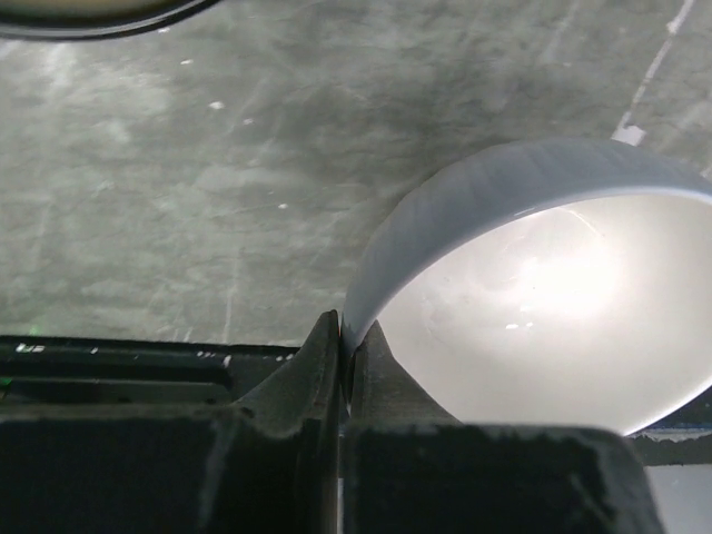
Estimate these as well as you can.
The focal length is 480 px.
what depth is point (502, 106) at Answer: 17 cm.
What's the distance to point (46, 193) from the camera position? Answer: 17 cm.
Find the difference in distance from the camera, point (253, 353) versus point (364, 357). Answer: 14 cm.
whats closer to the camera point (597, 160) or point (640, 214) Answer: Point (597, 160).
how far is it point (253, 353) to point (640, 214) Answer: 18 cm.
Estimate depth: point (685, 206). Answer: 12 cm.
